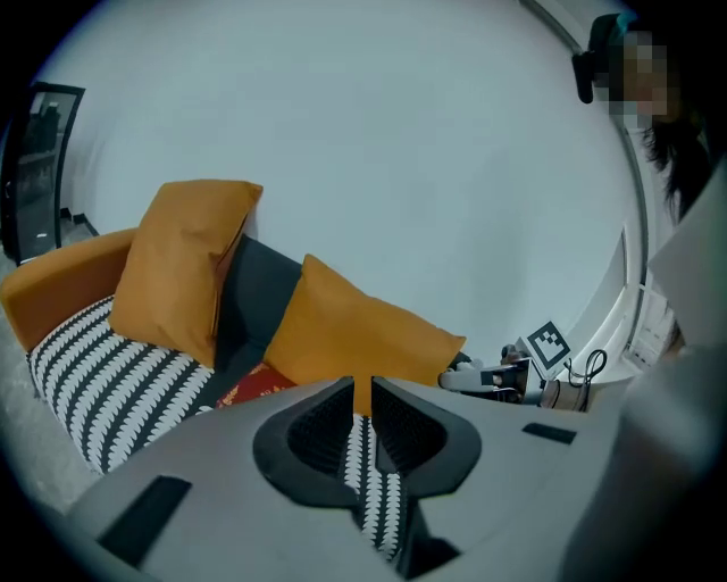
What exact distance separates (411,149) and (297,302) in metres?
0.551

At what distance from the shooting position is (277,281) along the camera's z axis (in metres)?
0.502

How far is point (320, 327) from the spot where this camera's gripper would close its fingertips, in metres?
0.309

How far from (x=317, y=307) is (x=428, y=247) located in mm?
397

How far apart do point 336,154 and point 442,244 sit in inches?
17.22

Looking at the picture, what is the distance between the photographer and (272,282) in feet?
1.631

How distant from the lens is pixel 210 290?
0.333 m

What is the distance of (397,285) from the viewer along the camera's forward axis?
587 millimetres

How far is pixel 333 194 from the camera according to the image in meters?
0.473

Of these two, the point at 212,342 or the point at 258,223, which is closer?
the point at 212,342

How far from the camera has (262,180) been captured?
442 mm

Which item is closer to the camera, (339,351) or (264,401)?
(264,401)

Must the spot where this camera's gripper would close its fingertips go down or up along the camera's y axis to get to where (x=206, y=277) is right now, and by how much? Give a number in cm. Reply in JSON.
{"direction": "up", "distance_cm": 8.7}

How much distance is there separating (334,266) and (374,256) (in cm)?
13.5

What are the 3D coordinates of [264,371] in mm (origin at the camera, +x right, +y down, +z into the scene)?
(-268, 213, 402)

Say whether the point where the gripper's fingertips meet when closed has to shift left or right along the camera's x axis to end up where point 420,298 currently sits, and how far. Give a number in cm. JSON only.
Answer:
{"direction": "right", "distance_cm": 20.0}

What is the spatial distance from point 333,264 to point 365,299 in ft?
0.650

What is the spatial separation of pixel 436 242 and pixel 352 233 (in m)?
0.276

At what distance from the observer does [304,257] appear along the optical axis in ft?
1.371

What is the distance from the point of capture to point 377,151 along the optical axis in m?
0.424

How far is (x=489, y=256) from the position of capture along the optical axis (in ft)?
1.778

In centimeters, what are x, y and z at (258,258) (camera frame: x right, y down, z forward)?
(-32.9, -10.5, 48.3)

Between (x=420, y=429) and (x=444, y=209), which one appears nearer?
(x=420, y=429)

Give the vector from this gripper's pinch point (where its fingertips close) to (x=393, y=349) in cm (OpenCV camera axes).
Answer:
(6.8, 9.2, 30.8)

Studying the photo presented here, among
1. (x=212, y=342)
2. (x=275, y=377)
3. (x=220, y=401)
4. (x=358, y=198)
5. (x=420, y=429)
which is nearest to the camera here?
(x=420, y=429)

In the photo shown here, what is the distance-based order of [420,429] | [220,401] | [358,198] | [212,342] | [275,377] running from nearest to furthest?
[420,429] → [220,401] → [212,342] → [275,377] → [358,198]

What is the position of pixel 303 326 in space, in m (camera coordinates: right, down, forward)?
(-0.146, 0.084, 0.401)
